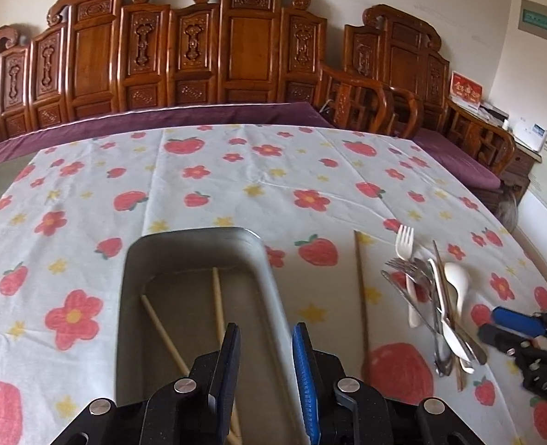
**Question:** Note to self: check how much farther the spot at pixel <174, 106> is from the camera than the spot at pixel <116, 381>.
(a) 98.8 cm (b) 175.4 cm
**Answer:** a

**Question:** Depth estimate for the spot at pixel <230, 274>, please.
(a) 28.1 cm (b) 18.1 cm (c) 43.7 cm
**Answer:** a

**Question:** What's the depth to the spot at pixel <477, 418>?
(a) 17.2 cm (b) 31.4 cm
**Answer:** a

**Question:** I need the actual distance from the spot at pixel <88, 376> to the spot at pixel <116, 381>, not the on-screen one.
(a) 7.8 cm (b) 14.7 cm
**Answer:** a

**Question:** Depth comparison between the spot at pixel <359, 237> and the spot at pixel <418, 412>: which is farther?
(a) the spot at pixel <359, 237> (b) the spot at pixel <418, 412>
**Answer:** a

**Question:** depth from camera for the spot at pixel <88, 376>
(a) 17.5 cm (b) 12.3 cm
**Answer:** a

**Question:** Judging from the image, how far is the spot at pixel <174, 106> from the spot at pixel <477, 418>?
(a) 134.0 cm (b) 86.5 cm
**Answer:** a

